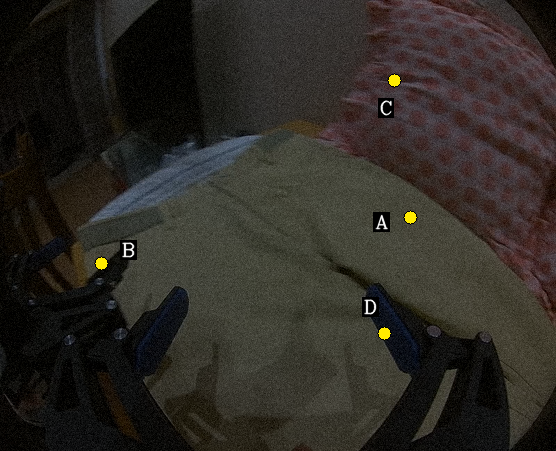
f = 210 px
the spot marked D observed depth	81 millimeters.
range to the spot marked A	254 millimeters.
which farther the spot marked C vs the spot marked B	The spot marked C.
